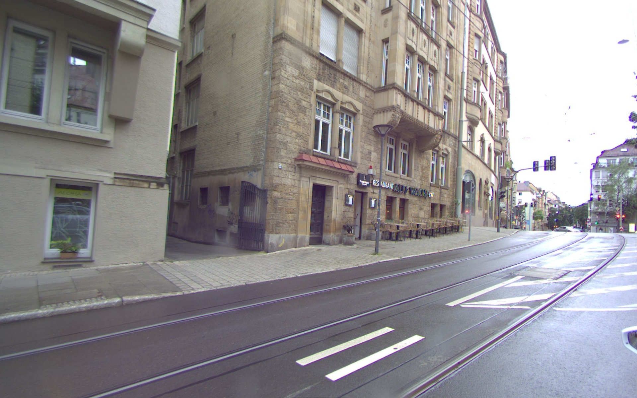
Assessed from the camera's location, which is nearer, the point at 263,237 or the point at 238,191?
the point at 263,237

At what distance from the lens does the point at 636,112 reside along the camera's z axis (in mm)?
39702

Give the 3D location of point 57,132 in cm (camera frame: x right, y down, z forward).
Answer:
(-571, -143, 707)

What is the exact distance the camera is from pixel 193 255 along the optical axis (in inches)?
365

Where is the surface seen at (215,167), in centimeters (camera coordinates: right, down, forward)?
(-447, -138, 1386)

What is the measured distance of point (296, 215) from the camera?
38.1 ft

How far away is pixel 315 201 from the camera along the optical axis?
1293 cm

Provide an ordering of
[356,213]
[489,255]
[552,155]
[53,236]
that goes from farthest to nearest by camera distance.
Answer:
[552,155] → [356,213] → [489,255] → [53,236]

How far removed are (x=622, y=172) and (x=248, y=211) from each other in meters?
101

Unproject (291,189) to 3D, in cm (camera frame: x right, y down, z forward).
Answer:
(-105, -39, 1143)

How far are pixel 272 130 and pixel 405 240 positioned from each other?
754 centimetres

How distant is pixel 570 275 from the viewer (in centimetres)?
737

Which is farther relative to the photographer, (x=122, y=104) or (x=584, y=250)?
(x=584, y=250)

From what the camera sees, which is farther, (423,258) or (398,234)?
(398,234)

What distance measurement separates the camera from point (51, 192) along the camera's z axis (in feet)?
23.9

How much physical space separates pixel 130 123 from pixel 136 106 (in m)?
0.44

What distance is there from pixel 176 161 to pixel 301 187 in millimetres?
9234

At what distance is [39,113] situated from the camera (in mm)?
7123

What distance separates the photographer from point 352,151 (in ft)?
46.6

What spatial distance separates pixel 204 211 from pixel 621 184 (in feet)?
332

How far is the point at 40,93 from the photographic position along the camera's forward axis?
23.4ft

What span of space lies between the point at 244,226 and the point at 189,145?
7004 mm

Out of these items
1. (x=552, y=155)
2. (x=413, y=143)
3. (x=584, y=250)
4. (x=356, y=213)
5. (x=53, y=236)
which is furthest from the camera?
(x=552, y=155)
